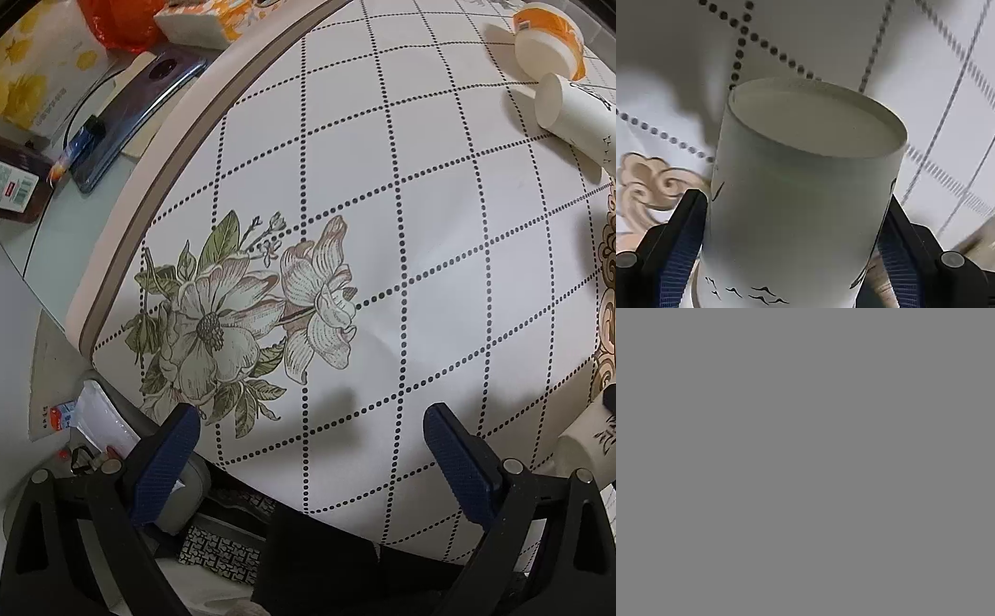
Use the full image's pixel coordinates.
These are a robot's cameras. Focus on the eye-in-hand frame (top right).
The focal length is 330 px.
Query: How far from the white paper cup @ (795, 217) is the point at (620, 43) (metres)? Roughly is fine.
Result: 0.09
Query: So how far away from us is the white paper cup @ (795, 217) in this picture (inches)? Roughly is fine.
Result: 3
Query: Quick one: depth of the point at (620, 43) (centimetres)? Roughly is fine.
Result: 11
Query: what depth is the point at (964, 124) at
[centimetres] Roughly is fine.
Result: 20
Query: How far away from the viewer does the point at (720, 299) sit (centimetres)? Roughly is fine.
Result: 10
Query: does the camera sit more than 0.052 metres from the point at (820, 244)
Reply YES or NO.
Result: YES
